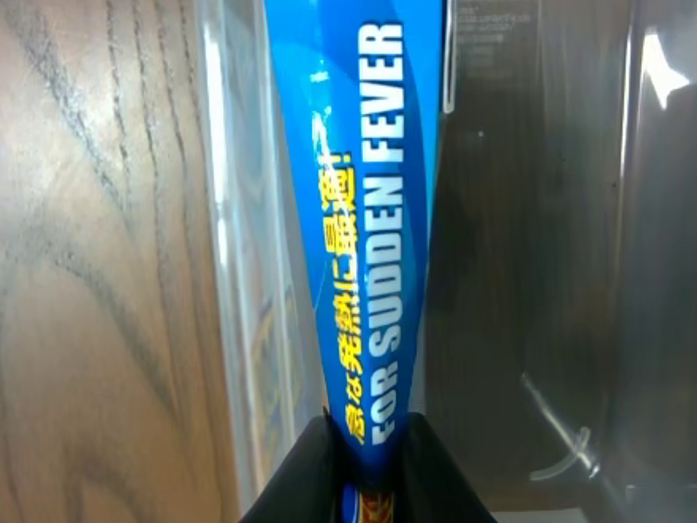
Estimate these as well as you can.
How far back from the lens is the spot at (x=585, y=368)? No need to be exact.
=> Approximately 20 cm.
How long would a straight line from the spot at (x=586, y=398) to the spot at (x=249, y=209) be? No need to be exact.
=> My estimate is 16 cm.
10 cm — is the spot at (x=358, y=175) closer than that to the camera?
=> Yes.
In terms of distance from the camera, by what margin does the spot at (x=149, y=503) exceed the spot at (x=534, y=132)? No need to be exact.
=> 4 cm behind.
Estimate the distance from the camera to the spot at (x=249, y=209). No need to be exact.
=> 20 cm, roughly.
